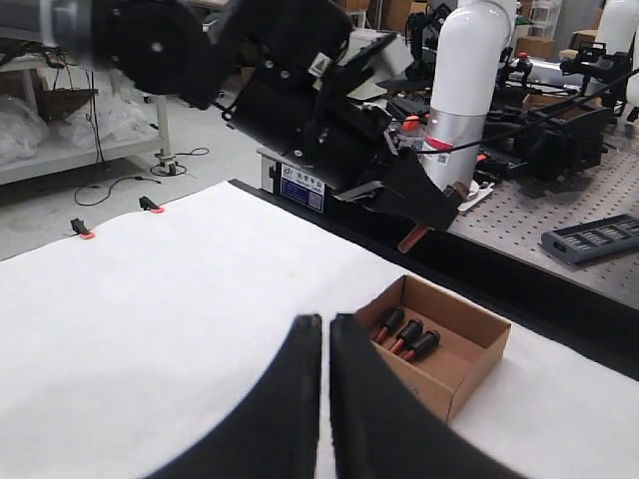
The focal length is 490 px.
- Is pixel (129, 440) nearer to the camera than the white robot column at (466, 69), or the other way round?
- Pixel (129, 440)
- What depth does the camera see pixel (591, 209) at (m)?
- 0.843 m
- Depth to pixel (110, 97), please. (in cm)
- 286.0 cm
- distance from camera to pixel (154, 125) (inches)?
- 114.3 in
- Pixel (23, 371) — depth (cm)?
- 54.6 cm
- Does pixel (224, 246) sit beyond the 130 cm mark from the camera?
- No
